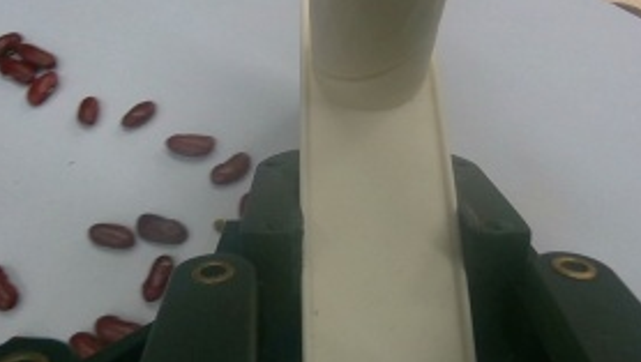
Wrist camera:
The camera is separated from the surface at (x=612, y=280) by 6.9 centimeters.
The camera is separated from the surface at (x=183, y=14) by 22.2 centimeters.
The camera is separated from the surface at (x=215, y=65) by 21.0 centimeters.
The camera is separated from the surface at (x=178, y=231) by 16.8 centimeters.
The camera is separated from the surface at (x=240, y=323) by 6.3 centimeters.
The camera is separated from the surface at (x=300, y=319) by 7.9 centimeters.
